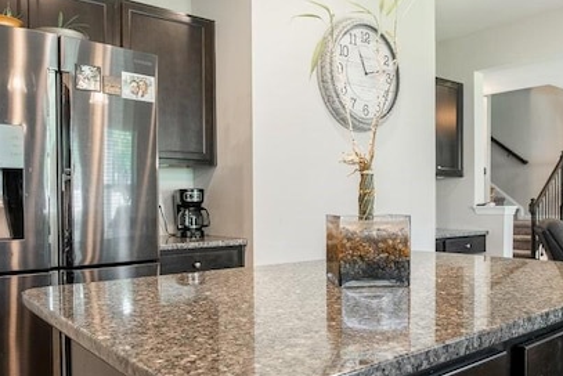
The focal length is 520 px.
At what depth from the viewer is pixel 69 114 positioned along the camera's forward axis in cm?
225

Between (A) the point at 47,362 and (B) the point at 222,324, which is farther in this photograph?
(A) the point at 47,362

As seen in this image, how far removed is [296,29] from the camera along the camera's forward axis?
128 inches

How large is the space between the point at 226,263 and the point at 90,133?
1048 mm

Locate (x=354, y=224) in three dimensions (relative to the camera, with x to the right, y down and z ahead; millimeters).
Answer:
(169, 86, 1198)

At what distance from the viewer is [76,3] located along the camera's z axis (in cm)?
279

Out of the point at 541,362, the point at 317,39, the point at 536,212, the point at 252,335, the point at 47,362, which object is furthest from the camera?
the point at 536,212

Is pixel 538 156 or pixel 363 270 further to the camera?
pixel 538 156

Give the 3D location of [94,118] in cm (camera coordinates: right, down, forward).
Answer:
(-83, -31, 231)

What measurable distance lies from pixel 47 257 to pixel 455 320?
1.80 metres

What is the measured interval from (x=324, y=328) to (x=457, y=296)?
42cm

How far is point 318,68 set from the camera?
3.32 meters

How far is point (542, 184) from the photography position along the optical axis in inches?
337

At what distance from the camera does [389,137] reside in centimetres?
379

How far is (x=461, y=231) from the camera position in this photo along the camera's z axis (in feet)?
15.3

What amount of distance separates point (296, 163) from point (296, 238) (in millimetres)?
461

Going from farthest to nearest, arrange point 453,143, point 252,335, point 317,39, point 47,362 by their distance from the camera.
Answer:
1. point 453,143
2. point 317,39
3. point 47,362
4. point 252,335

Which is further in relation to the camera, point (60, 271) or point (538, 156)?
point (538, 156)

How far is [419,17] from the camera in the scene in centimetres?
406

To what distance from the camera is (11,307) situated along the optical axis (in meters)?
2.09

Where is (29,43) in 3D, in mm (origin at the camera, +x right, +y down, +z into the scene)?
(-1037, -593, 2167)

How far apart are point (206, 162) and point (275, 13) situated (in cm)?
98

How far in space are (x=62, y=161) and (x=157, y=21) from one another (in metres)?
1.20
